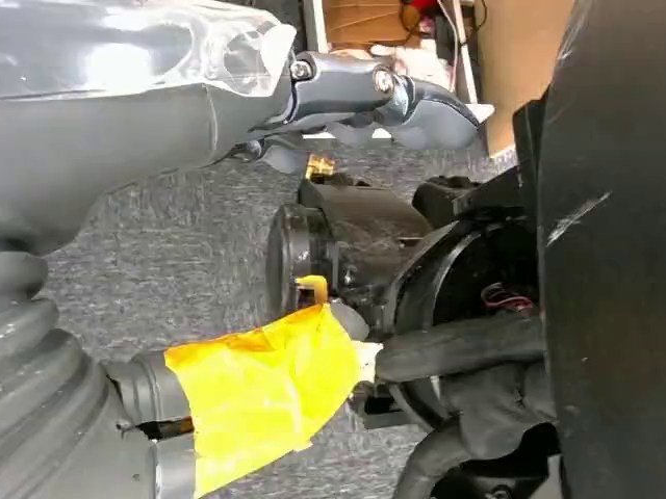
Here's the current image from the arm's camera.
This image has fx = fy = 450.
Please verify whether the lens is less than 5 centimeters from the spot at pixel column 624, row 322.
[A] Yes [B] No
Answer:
[B]
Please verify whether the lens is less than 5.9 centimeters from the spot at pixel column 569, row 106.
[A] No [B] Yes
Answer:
[A]
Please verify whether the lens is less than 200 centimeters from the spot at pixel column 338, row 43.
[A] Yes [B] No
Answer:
[A]
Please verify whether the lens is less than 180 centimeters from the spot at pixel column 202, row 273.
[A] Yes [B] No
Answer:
[A]
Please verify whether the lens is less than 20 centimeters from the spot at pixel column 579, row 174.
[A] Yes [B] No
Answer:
[A]
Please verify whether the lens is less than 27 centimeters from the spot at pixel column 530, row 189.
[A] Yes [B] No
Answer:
[A]
